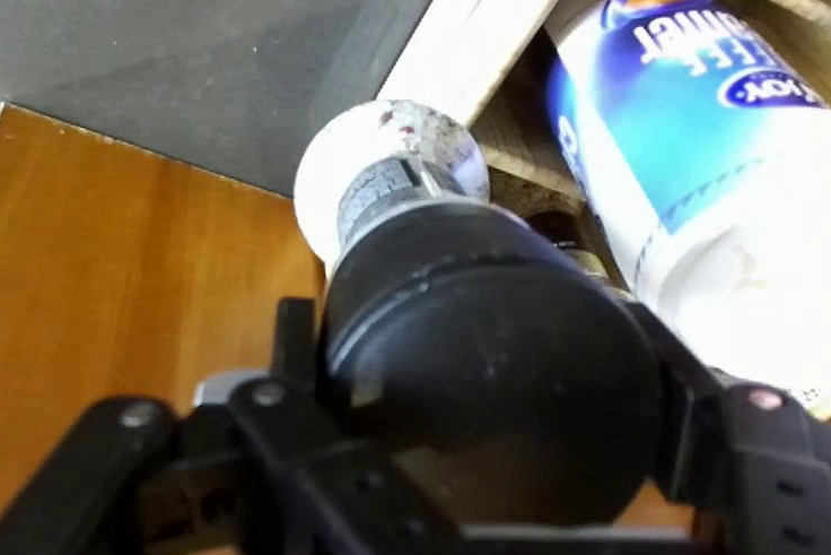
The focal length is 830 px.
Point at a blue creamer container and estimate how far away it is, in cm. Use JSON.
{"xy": [763, 218], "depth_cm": 22.0}
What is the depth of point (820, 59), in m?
0.335
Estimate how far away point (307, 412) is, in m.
0.117
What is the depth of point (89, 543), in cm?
9.1
